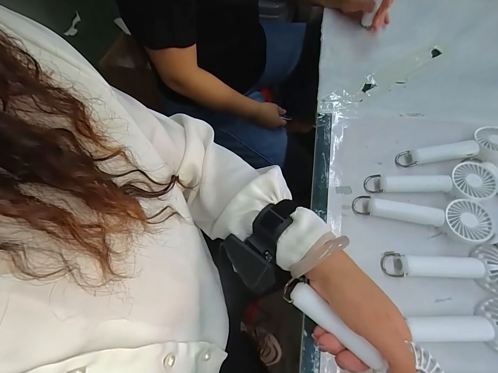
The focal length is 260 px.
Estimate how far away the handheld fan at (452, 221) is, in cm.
35.1
